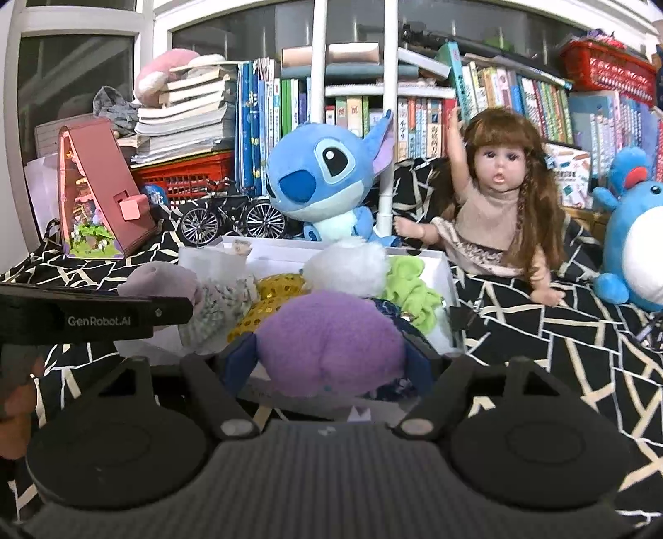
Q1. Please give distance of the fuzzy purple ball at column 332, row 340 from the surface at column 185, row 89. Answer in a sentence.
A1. They're about 55.5 centimetres apart.

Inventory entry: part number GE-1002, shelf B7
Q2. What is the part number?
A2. The part number is GE-1002.

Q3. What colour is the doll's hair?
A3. Brown

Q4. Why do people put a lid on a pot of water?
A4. To make it boil faster

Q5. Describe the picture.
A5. A gripper holds a soft purple item over a white tray of fabric pieces, with plush toys, a doll, a model bicycle and rows of books behind it.

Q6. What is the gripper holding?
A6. A fuzzy purple item

